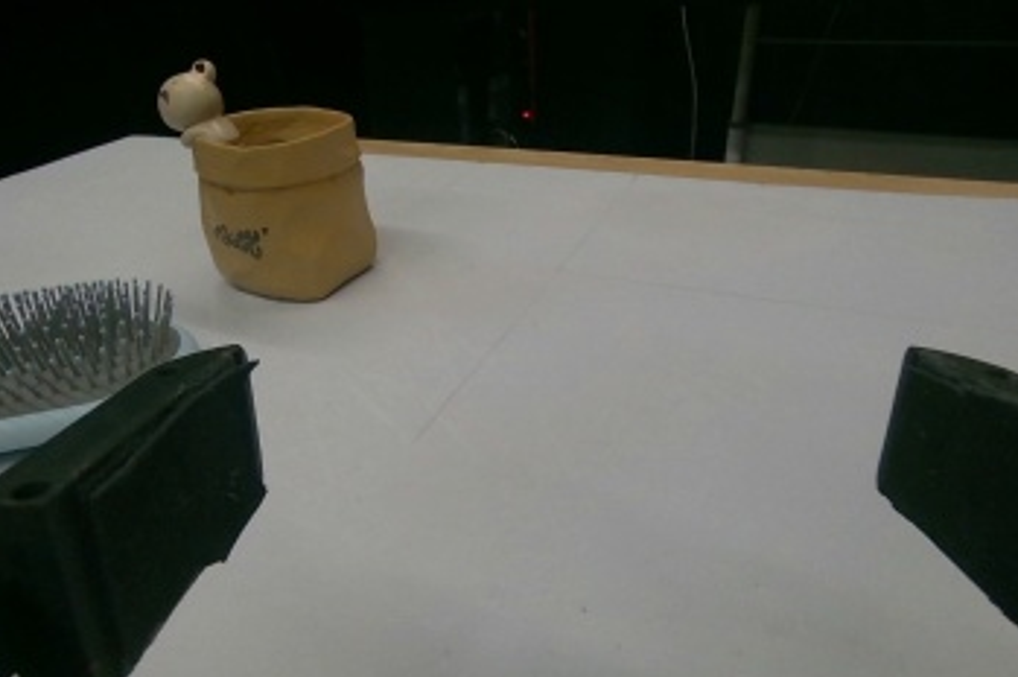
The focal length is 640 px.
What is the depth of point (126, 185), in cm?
48.6
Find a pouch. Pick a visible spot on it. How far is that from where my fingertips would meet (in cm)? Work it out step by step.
Where the fingertips would meet: pixel (564, 387), depth ≈ 11.2 cm
Pouch: pixel (287, 199), depth ≈ 28.2 cm
Forward = object depth − fingertip depth = 28.2 − 11.2 = 17.0 cm
Right of the fingertips ≈ -11.0 cm
Down from the fingertips ≈ -7.4 cm
Distance = √(forward² + right² + down²) = √(17.0² + (-11.0)² + (-7.4)²) = 21.6 cm
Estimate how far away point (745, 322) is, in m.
0.275
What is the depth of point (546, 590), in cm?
17.0
